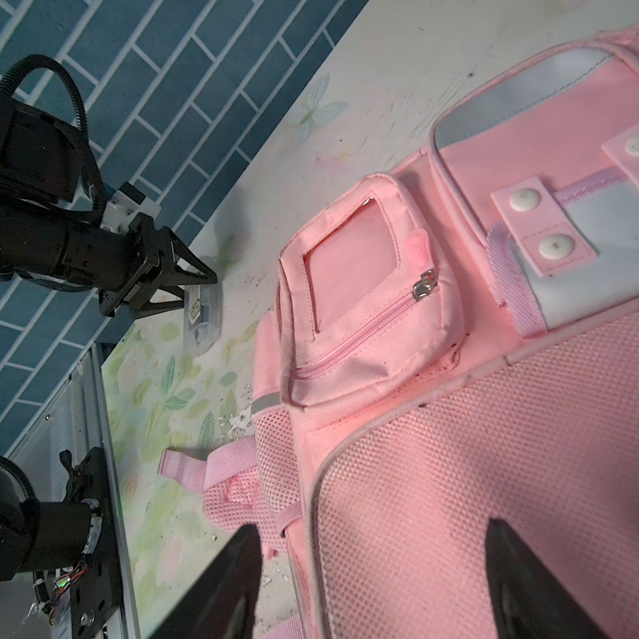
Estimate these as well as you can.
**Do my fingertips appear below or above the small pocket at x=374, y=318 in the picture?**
Below.

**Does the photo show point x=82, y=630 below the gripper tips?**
Yes.

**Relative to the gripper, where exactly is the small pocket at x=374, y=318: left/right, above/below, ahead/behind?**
Right by 7 mm, up by 2 mm and forward by 126 mm.

